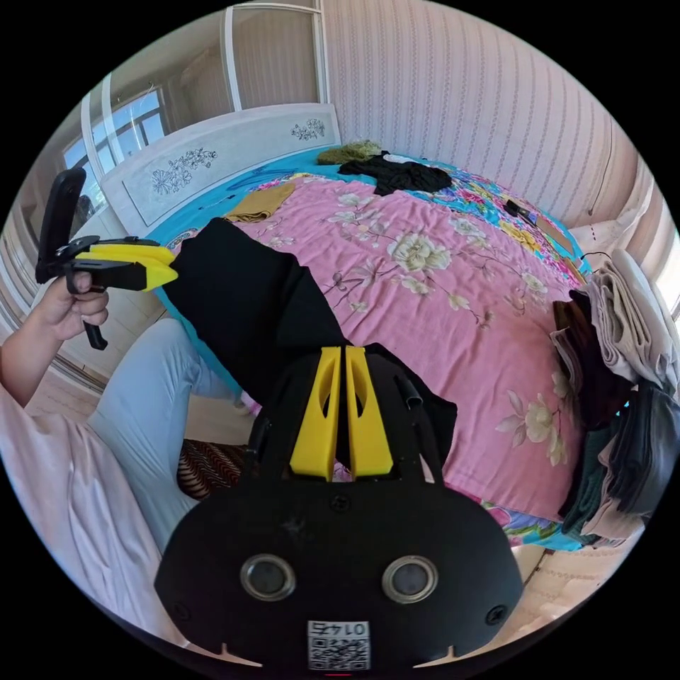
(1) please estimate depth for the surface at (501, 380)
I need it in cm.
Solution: 29.9 cm
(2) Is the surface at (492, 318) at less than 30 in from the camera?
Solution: Yes
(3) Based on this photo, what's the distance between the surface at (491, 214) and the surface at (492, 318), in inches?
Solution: 27.9 in
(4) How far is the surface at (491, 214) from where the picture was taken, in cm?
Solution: 63.1 cm
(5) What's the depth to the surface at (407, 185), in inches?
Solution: 28.3 in
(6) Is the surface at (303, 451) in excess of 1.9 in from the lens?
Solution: Yes
